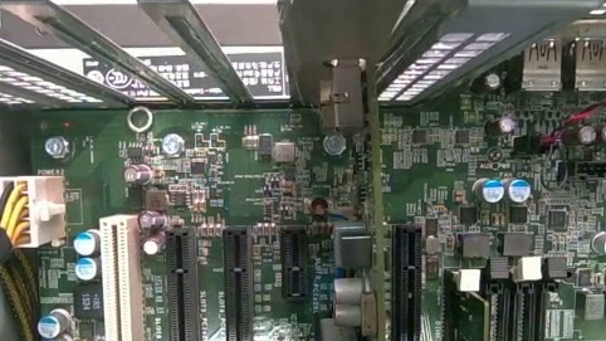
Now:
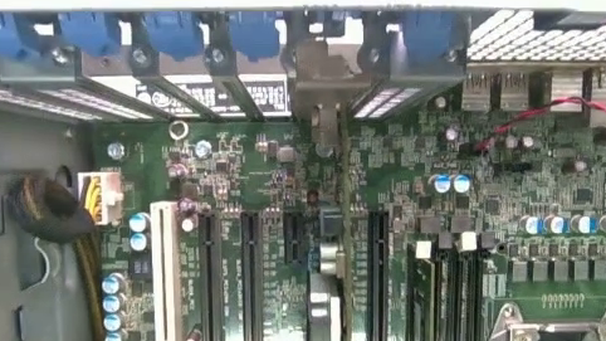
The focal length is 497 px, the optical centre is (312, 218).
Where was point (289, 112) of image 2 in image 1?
[288, 95]
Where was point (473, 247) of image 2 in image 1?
[536, 276]
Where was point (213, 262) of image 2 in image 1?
[186, 295]
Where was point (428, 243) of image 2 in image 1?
[476, 271]
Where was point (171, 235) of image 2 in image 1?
[129, 261]
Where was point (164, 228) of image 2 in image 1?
[118, 250]
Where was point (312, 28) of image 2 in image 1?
out of view
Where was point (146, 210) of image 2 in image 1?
[96, 227]
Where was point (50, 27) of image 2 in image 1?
out of view
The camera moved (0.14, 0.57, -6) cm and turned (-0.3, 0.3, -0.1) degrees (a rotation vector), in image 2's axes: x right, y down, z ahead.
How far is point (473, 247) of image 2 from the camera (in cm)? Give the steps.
Match in image 1: (536, 276)
Lens distortion: small
Without the rotation = (536, 276) rotated by (0.3, -0.3, 0.1) degrees = (533, 274)
Parallax in x = 533 − 473 = 60 px
Pixels from centre = 533 − 312 = 221 px
Depth = (focal length × move right − pixels from centre × move ahead) ÷ parallax = (497 × 0.14 − 221 × (-6)) ÷ 60 = (69.58 − (-1326)) ÷ 60 = 1395.58 ÷ 60 = 23.3 cm
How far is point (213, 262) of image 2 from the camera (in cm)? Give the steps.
Match in image 1: (186, 295)
Lens distortion: small
Without the rotation = (186, 295) rotated by (0.3, -0.3, 0.1) degrees = (183, 292)
Parallax in x = 183 − 213 = -30 px
Pixels from centre = 183 − 312 = -129 px
Depth = (focal length × move right − pixels from centre × move ahead) ÷ parallax = (497 × 0.14 − (-129) × (-6)) ÷ (-30) = (69.58 − 774) ÷ (-30) = -704.42 ÷ (-30) = 23.5 cm
